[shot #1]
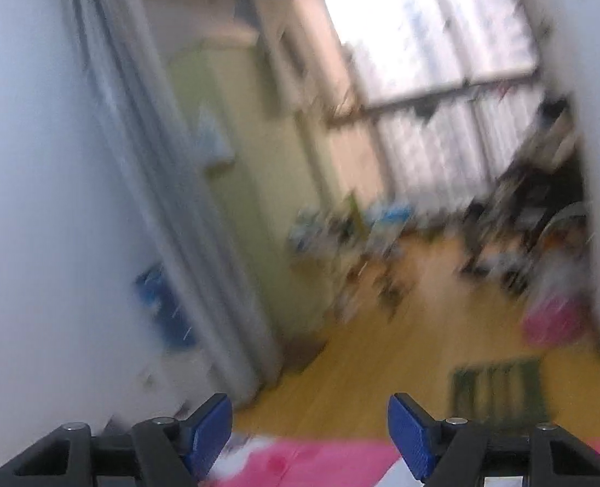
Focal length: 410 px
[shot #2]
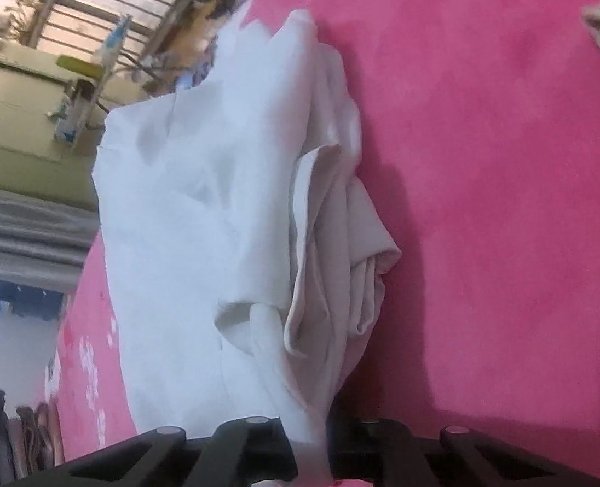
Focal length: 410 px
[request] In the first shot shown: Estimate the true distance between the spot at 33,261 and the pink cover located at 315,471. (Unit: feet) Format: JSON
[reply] {"estimate_ft": 4.2}
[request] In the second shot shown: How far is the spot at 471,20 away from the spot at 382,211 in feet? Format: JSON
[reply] {"estimate_ft": 0.3}
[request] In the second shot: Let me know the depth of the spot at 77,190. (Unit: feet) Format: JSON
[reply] {"estimate_ft": 5.4}
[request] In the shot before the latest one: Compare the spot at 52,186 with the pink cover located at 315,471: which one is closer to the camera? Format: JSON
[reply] {"estimate": "pink cover located at 315,471"}
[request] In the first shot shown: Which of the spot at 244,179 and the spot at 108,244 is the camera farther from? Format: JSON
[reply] {"estimate": "spot at 244,179"}
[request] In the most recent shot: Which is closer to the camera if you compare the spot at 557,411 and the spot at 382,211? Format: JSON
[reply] {"estimate": "spot at 557,411"}
